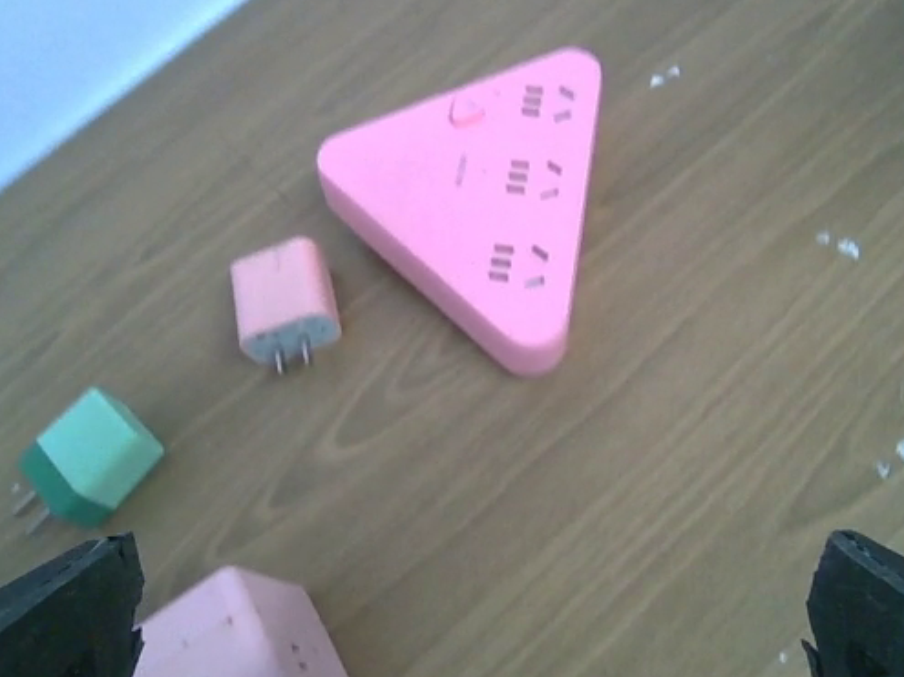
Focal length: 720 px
If this photo were printed on thin paper and viewed from the back against a light, which side would the plug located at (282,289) be on, left or right? Answer: right
Which half of the photo could you skip when looking for the plug, left or right? Answer: right
If the photo is cropped starting at the upper edge, would the socket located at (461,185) be removed before the plug? Answer: yes
Scanning the photo from top to bottom, do you reach the socket before the plug? Answer: yes
